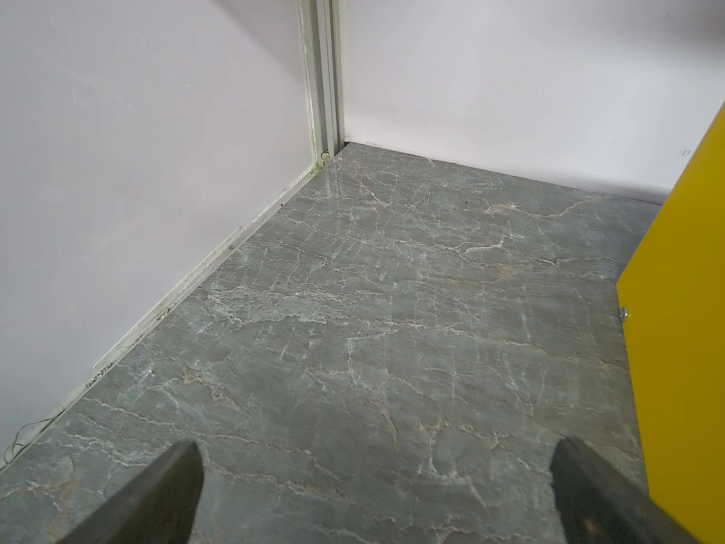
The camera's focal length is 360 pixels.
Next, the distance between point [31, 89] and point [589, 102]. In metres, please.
~0.465 m
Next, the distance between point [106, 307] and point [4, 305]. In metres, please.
~0.062 m
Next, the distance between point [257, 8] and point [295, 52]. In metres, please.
~0.068 m
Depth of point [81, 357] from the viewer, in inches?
~10.6 in
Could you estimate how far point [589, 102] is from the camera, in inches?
~14.4 in
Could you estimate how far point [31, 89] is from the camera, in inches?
~8.1 in
